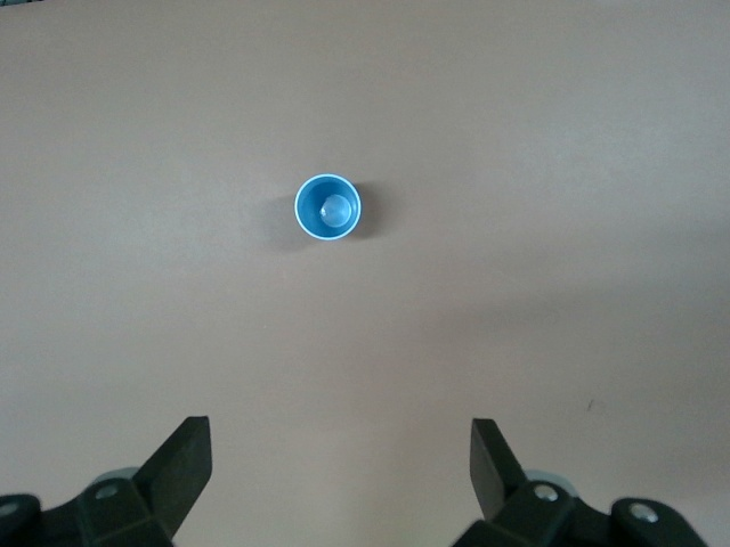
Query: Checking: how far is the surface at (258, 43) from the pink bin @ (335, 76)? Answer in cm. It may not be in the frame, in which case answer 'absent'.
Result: absent
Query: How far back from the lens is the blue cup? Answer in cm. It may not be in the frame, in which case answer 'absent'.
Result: Roughly 61.1 cm from the viewpoint.
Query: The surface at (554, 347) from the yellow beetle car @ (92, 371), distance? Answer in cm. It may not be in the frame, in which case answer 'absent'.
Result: absent
